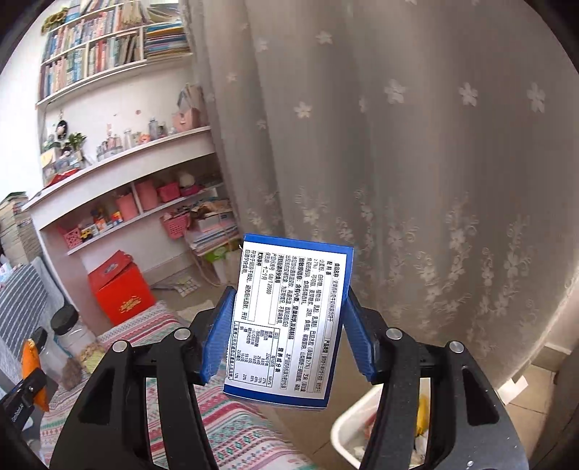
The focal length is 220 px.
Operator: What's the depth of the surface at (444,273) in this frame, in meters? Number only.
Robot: 0.338
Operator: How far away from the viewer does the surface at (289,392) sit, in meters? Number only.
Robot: 0.095
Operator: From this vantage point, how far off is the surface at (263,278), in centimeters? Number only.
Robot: 11.2
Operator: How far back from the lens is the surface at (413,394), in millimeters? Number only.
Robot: 44
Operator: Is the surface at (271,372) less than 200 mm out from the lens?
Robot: yes
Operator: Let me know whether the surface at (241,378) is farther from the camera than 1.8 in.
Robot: yes
